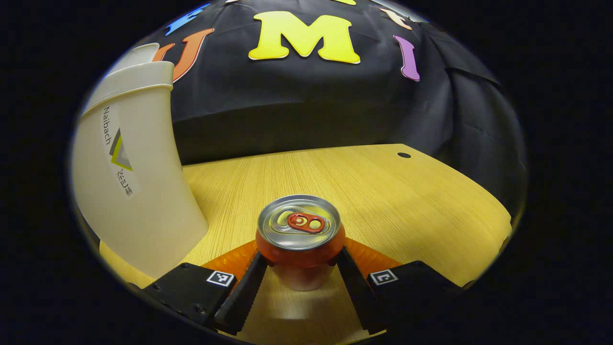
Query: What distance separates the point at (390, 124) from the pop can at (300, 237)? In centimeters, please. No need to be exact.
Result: 62cm
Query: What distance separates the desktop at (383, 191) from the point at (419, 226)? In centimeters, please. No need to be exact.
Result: 12cm
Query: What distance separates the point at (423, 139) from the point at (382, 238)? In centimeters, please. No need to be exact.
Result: 67cm
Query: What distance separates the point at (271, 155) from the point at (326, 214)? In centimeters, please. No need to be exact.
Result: 45cm
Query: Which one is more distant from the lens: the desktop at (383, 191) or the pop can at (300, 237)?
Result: the desktop
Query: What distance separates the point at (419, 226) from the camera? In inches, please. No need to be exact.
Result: 8in
